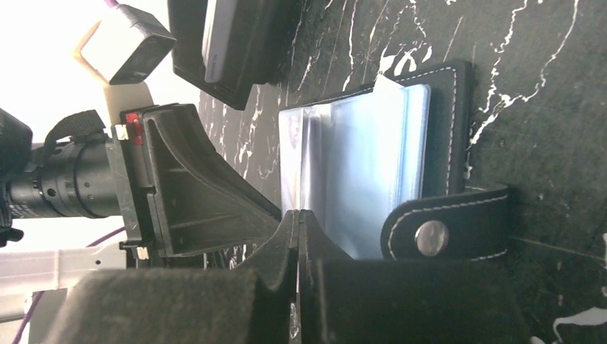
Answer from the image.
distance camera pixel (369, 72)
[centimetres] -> That's 15.3 centimetres.
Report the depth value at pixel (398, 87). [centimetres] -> Its depth is about 12.7 centimetres.
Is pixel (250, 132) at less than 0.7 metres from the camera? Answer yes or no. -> yes
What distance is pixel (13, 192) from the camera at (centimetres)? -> That's 21.0 centimetres.
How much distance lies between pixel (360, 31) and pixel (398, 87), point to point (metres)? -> The distance is about 0.051 metres.
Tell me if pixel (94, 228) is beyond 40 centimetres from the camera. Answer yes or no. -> yes
